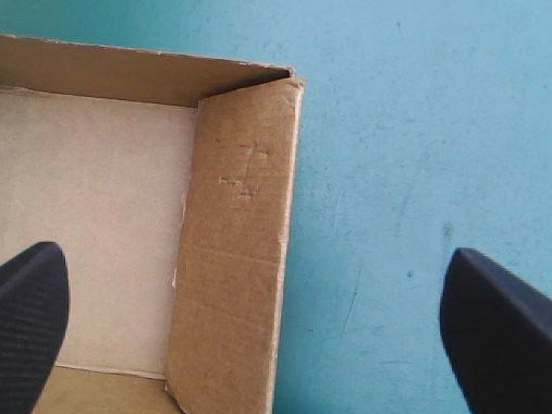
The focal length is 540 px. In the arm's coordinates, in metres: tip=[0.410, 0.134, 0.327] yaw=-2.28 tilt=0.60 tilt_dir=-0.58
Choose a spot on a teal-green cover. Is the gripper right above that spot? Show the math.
Teal-green cover: at (448, 69)
Where the gripper would land: (274, 277)
Offset right in the image ≈ 0.114 m
Offset up in the image ≈ 0.142 m
Image right, in the arm's axes = (cos(yaw), sin(yaw)) = (cos(-2.28), sin(-2.28)) = (-0.651, -0.759)
Image up, in the arm's axes = (-sin(yaw), cos(yaw)) = (0.759, -0.651)
Move = offset right · image right + offset up · image up = 0.114 · (-0.651, -0.759) + 0.142 · (0.759, -0.651) = (0.034, -0.179) m
New position = tip + move = (0.410, 0.134) + (0.034, -0.179) = (0.444, -0.045) m
Length of the move = √(0.034² + (-0.179)²) = 0.182 m
Lined up (within 0.02 m)? 0.182 ≥ 0.02, so no
